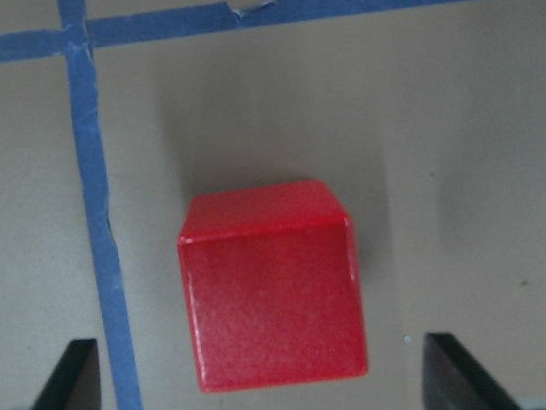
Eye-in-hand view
Is the red block more than 60 millimeters in width? Reply YES or NO.
NO
What's the distance to the red block from the camera position in mm? Reply in plain English.
Around 149 millimeters.
